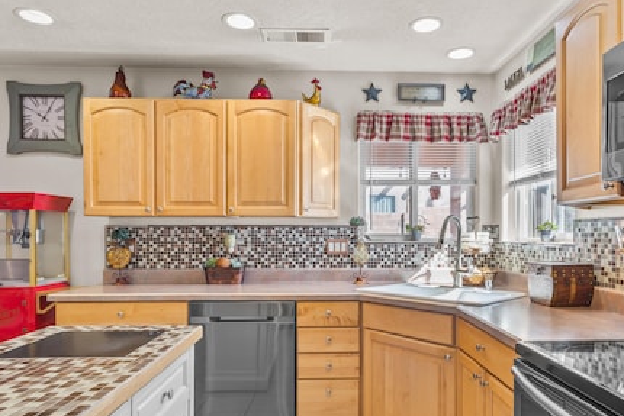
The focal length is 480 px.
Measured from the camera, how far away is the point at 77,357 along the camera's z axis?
127 cm

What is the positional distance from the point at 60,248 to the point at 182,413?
2.35 m

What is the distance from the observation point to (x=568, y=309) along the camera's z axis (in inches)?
80.9

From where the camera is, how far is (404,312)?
2.43 metres

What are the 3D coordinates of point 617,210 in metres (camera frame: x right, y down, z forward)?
(1.35, 0.01, 2.05)

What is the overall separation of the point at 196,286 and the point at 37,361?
1954 mm

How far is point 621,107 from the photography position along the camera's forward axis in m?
1.39

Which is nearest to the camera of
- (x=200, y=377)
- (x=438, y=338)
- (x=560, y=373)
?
(x=560, y=373)

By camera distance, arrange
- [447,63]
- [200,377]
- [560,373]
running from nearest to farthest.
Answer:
[560,373], [200,377], [447,63]

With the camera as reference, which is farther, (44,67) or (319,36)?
(44,67)

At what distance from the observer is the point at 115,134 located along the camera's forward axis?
123 inches

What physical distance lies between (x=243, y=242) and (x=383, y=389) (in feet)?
4.70

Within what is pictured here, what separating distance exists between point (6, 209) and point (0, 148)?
1.82 ft

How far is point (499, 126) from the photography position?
123 inches

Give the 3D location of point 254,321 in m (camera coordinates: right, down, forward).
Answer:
(-0.32, 0.65, 2.71)

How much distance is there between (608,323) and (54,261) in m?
3.34

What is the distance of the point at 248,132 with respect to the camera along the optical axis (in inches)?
123

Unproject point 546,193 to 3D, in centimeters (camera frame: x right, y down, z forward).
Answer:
(140, -8, 279)

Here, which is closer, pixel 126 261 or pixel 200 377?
pixel 200 377

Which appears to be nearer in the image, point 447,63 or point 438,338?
point 438,338

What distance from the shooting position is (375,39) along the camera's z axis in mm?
2903

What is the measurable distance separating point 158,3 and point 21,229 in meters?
1.77

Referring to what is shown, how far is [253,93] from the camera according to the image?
322 cm
